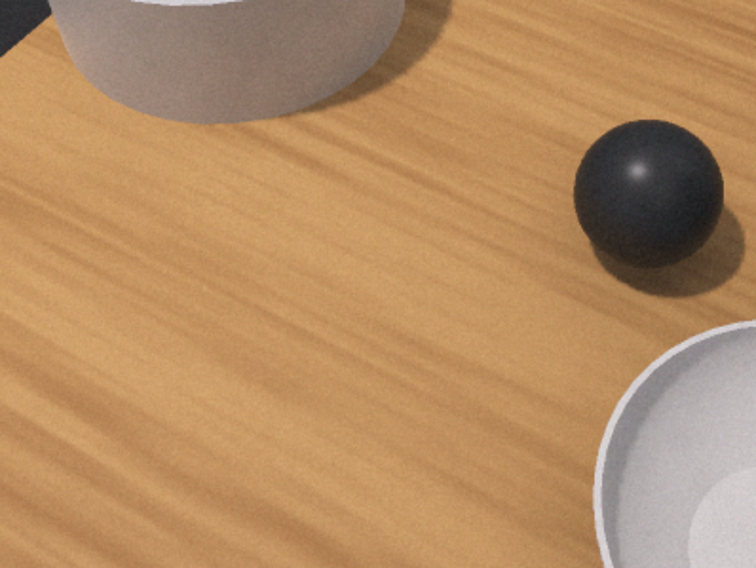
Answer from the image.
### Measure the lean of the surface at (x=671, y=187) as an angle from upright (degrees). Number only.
56

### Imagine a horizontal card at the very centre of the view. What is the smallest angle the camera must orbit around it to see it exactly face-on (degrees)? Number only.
34

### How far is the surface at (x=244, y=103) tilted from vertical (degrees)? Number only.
0

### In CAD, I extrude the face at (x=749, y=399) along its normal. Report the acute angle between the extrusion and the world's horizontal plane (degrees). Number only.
48

